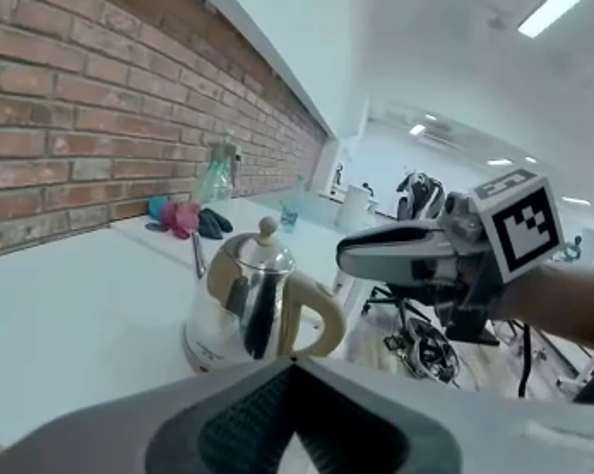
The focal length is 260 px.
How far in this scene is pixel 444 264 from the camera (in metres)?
0.203

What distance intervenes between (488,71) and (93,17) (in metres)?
3.567

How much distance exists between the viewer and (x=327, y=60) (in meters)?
1.507

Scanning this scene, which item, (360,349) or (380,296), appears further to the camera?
(380,296)

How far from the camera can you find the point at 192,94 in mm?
736

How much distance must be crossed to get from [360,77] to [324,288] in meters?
3.357

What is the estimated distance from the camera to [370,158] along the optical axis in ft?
19.516

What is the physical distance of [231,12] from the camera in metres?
0.610

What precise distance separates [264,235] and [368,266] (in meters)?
0.145

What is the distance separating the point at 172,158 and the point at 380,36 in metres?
3.212

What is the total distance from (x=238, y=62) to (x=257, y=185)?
78.5 centimetres

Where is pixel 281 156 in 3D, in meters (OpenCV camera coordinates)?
(-0.110, -0.584, 1.814)

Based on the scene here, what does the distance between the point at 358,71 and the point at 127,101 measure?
3.050m

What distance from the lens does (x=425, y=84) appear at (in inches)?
102.88

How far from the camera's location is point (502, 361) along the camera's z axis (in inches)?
89.64

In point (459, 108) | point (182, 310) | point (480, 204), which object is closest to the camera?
point (480, 204)

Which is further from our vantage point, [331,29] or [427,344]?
[427,344]

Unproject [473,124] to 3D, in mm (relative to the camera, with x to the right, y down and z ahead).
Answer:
(2089, -1320, 2563)

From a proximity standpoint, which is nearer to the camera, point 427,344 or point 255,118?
point 255,118

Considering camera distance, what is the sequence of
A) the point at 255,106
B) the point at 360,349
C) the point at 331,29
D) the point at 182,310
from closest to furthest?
the point at 182,310 < the point at 255,106 < the point at 331,29 < the point at 360,349

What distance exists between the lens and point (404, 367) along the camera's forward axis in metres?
1.706

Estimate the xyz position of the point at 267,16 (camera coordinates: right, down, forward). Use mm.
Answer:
(-95, -737, 696)

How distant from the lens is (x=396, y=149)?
18.779 ft
